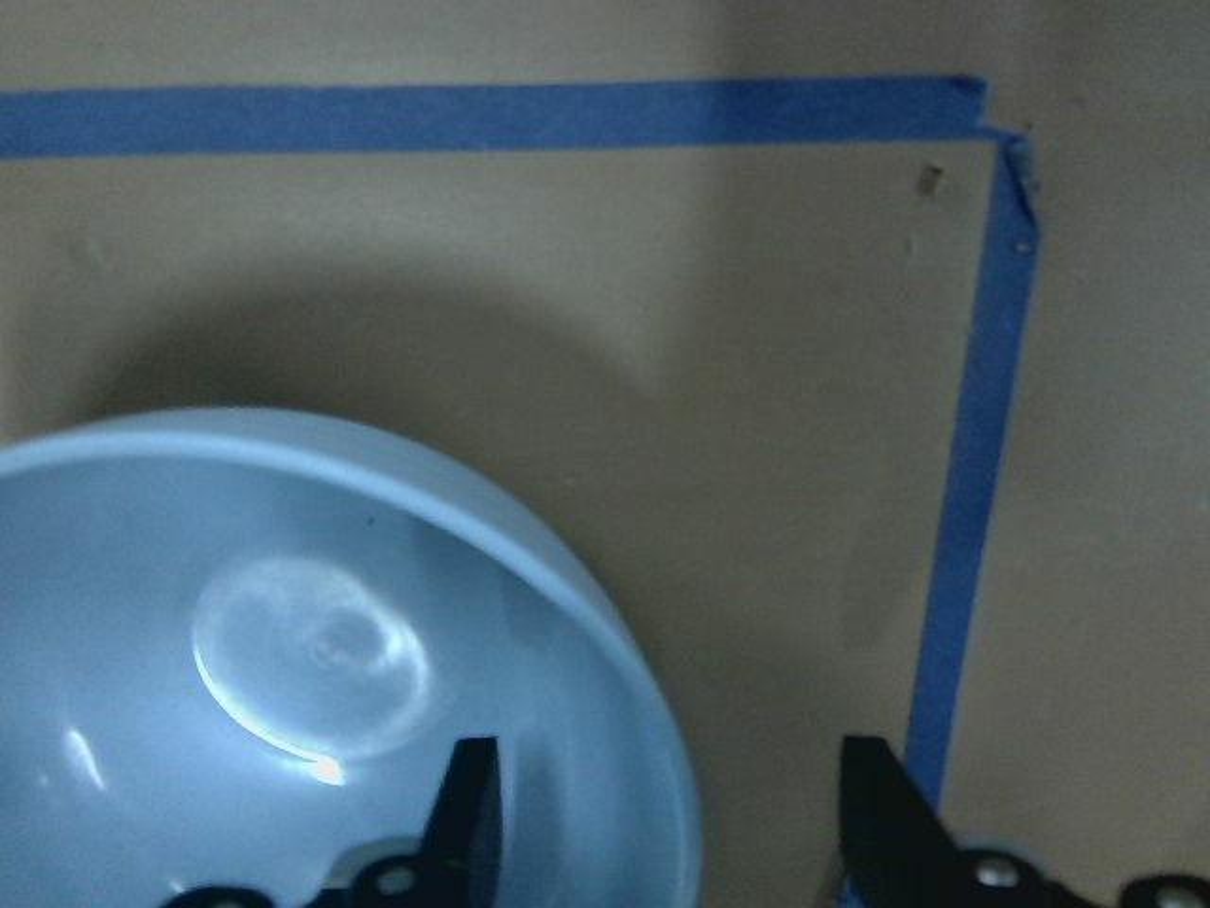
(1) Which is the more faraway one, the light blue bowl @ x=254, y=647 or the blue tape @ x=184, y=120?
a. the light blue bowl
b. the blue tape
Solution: a
